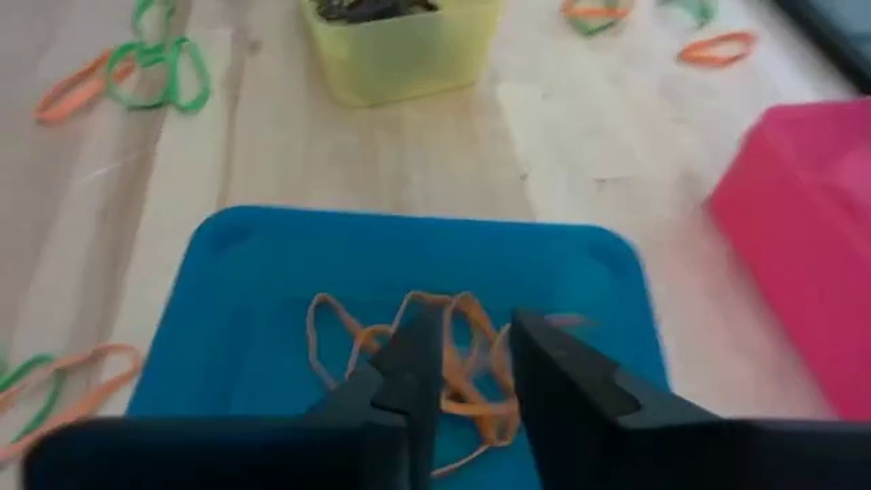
Query: Which way across the photo must the yellow basket at pixel <406, 56> be dragged so that it reaches the blue plastic basket at pixel <270, 256>? Select right or left.
A: right
B: left
Result: B
Query: Picture-wise, does getting the blue plastic basket at pixel <270, 256> to the yellow basket at pixel <406, 56> require moving it down or up?
A: down
B: up
Result: B
Query: Moving forward 4.9 centimeters, would the gripper's fingertips go farther than the blue plastic basket at pixel <270, 256>?
A: No
B: Yes
Result: A
